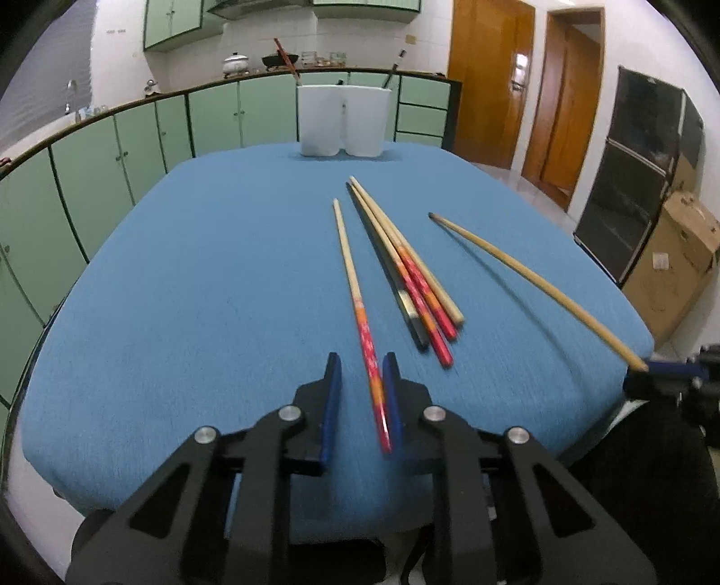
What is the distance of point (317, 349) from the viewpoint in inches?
5.67

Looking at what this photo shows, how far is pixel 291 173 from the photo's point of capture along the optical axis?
0.35 meters

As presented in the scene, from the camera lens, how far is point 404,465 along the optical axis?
6.5 cm

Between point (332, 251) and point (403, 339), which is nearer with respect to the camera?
point (403, 339)

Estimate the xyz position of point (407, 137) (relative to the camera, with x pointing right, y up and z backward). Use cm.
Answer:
(35.5, 120.4, -185.9)

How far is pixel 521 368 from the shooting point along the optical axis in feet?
0.45

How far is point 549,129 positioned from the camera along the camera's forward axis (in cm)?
197.7

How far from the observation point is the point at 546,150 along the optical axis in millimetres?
2143

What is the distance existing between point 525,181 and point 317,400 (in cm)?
302.1

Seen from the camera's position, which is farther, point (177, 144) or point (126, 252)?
point (177, 144)

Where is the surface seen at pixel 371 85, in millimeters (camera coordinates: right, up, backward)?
(76, 1508, -1570)

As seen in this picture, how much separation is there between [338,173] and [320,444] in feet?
1.14

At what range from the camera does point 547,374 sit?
134mm

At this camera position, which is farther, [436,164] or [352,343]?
[436,164]

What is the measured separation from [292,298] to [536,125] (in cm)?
309.6

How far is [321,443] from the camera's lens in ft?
0.23

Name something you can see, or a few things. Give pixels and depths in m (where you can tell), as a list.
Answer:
- red handle [356, 288]: 0.175 m
- blue table [203, 293]: 0.170 m
- cardboard box [675, 261]
- black cabinet [639, 180]

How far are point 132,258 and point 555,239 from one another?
1.516 ft
